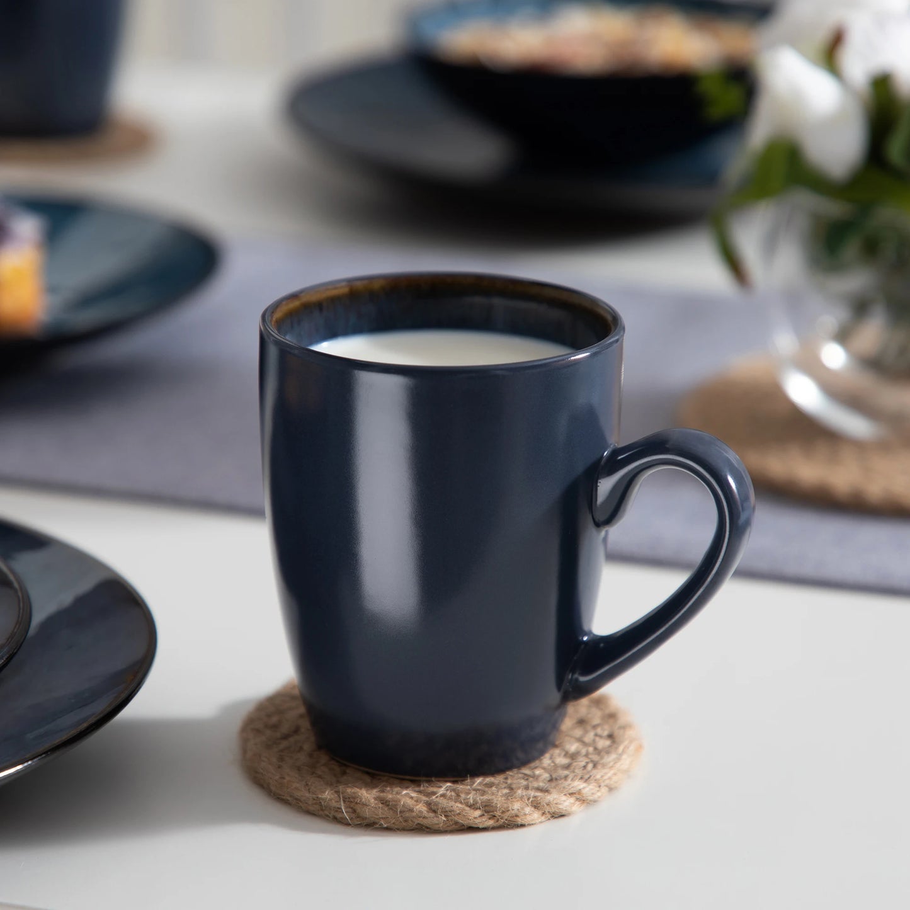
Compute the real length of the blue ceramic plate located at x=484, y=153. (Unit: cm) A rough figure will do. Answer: 23 cm
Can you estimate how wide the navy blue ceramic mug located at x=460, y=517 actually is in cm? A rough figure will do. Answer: 12 cm
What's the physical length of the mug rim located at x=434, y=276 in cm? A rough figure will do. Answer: 9 cm
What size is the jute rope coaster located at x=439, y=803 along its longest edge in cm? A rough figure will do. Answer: 9 cm
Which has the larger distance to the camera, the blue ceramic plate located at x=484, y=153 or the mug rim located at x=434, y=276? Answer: the blue ceramic plate
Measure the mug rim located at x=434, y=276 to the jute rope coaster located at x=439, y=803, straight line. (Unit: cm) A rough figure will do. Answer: 13 cm
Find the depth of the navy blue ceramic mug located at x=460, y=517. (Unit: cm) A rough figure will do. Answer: 47 cm
